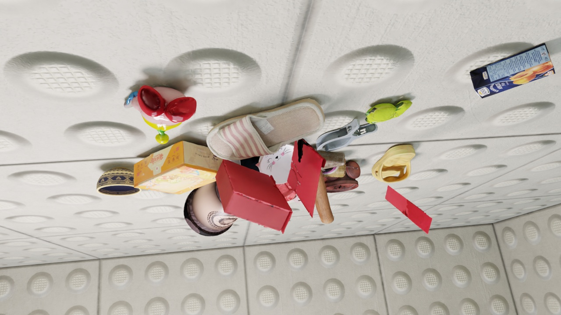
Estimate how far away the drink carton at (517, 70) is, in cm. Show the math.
Opposite edges: (473, 85), (550, 57)
Real size across the view ≈ 15.3 cm
Size in pixels = √((550 − 473)² + (85 − 57)²) = 82 px
Focal length ≈ 400 px
Depth = focal length × real size / size in pixels = 400 × 15.3 / 82 = 74.6 cm
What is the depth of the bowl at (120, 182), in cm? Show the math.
Opposite edges: (96, 189), (139, 189)
Real size across the view ≈ 11.5 cm
Size in pixels = 139 − 96 = 43 px
Depth = focal length × real size / size in pixels = 400 × 11.5 / 43 = 107.0 cm
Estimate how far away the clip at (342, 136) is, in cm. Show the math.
Opposite edges: (317, 150), (373, 123)
Real size across the view ≈ 15.6 cm
Size in pixels = √((373 − 317)² + (150 − 123)²) = 62 px
Depth = focal length × real size / size in pixels = 400 × 15.6 / 62 = 100.6 cm
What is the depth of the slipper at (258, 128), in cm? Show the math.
Opposite edges: (208, 147), (324, 116)
Real size across the view ≈ 25.3 cm
Size in pixels = √((324 − 208)² + (147 − 116)²) = 120 px
Depth = focal length × real size / size in pixels = 400 × 25.3 / 120 = 84.3 cm
